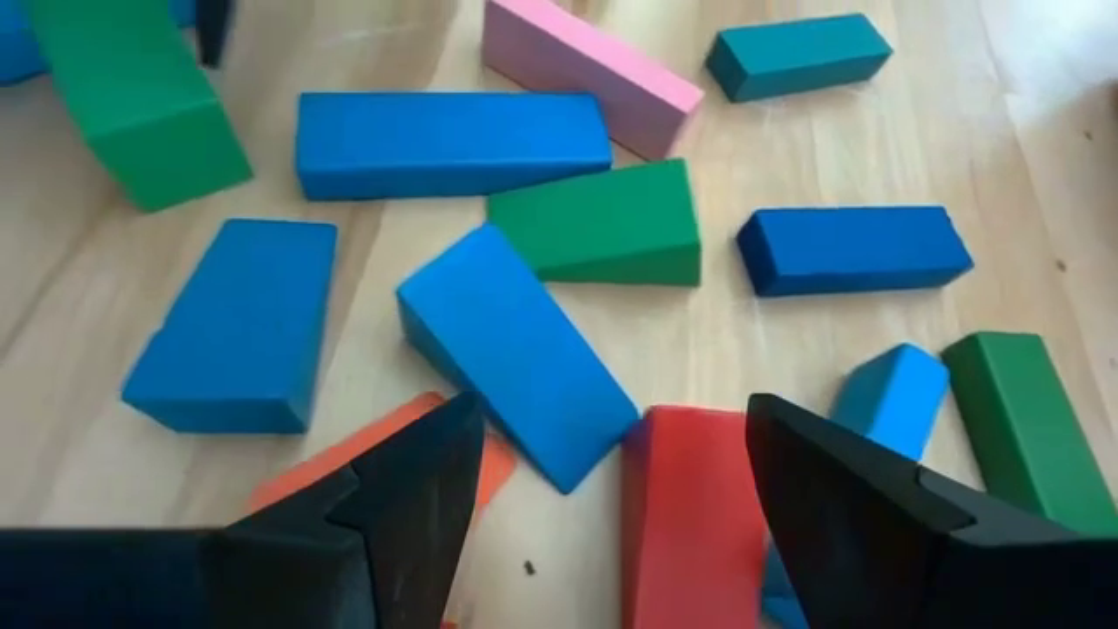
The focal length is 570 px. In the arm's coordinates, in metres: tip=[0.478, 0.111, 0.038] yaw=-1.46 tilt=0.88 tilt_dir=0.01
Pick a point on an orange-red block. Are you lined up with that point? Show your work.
Orange-red block: at (692, 521)
Where the gripper would land if lowered straight down: (589, 460)
Error right in the image ≈ 0.020 m
Error up in the image ≈ -0.016 m
Image right, in the arm's axes = (cos(yaw), sin(yaw)) = (cos(-1.46), sin(-1.46)) = (0.111, -0.994)
Image up, in the arm's axes = (-sin(yaw), cos(yaw)) = (0.994, 0.111)
Move = error right × image right + error up × image up = 0.020 × (0.111, -0.994) + (-0.016) × (0.994, 0.111) = (-0.014, -0.022) m
New position = tip + move = (0.478, 0.111) + (-0.014, -0.022) = (0.464, 0.089) m
Distance to move = √((-0.014)² + (-0.022)²) = 0.026 m
Lined up (within 0.02 m)? 0.026 ≥ 0.02, so no
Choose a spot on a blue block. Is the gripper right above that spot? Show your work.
Blue block: at (491, 331)
Where the gripper would land if lowered straight down: (589, 460)
Error right in the image ≈ -0.025 m
Error up in the image ≈ 0.025 m
Image right, in the arm's axes = (cos(yaw), sin(yaw)) = (cos(-1.46), sin(-1.46)) = (0.111, -0.994)
Image up, in the arm's axes = (-sin(yaw), cos(yaw)) = (0.994, 0.111)
Move = error right × image right + error up × image up = -0.025 × (0.111, -0.994) + 0.025 × (0.994, 0.111) = (0.022, 0.028) m
New position = tip + move = (0.478, 0.111) + (0.022, 0.028) = (0.500, 0.139) m
Distance to move = √(0.022² + 0.028²) = 0.036 m
Lined up (within 0.02 m)? 0.036 ≥ 0.02, so no
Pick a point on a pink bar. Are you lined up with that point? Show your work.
Pink bar: at (545, 49)
Where the gripper would land if lowered straight down: (589, 460)
Error right in the image ≈ -0.015 m
Error up in the image ≈ 0.123 m
Image right, in the arm's axes = (cos(yaw), sin(yaw)) = (cos(-1.46), sin(-1.46)) = (0.111, -0.994)
Image up, in the arm's axes = (-sin(yaw), cos(yaw)) = (0.994, 0.111)
Move = error right × image right + error up × image up = -0.015 × (0.111, -0.994) + 0.123 × (0.994, 0.111) = (0.121, 0.029) m
New position = tip + move = (0.478, 0.111) + (0.121, 0.029) = (0.599, 0.140) m
Distance to move = √(0.121² + 0.029²) = 0.124 m
Lined up (within 0.02 m)? 0.124 ≥ 0.02, so no
